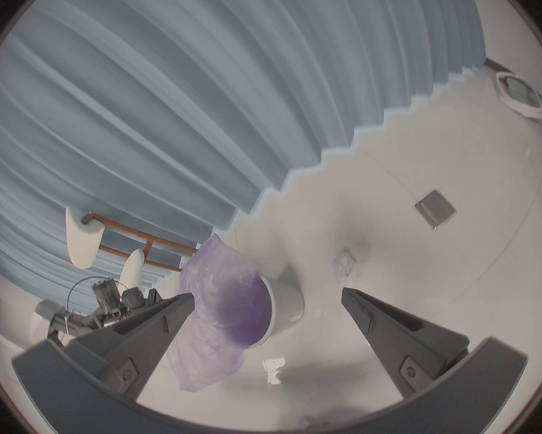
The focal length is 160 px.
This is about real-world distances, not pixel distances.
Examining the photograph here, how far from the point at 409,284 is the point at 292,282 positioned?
0.411 m

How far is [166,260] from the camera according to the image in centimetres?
100.0

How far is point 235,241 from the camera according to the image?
34.60 inches

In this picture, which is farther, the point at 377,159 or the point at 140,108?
the point at 377,159

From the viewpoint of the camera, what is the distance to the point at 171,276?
114.1 cm

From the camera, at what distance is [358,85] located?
1.622 feet

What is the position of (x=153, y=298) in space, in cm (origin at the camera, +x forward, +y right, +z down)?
(27.4, -25.1, 17.5)

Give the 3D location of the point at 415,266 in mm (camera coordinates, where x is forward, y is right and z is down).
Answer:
(380, 448, 152)

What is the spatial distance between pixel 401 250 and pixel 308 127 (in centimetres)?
57.5

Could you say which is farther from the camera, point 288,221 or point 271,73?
point 288,221

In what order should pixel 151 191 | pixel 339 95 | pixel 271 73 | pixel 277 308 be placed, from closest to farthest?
pixel 277 308 → pixel 271 73 → pixel 339 95 → pixel 151 191

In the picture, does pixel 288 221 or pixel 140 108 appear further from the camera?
pixel 288 221

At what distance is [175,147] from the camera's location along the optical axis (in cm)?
50.9

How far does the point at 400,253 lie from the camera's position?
0.422 m

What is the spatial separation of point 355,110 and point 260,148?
47.4 centimetres

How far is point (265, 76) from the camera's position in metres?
0.405

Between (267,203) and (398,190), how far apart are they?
61.4 centimetres

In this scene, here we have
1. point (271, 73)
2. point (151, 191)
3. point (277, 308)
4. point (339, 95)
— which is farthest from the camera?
point (151, 191)

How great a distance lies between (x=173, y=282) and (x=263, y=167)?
111.7cm

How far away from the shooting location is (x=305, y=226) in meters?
0.671

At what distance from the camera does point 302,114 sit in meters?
0.558

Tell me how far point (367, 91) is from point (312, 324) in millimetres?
941

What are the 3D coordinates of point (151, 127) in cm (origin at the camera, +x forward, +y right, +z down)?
(42.7, -41.2, -30.7)
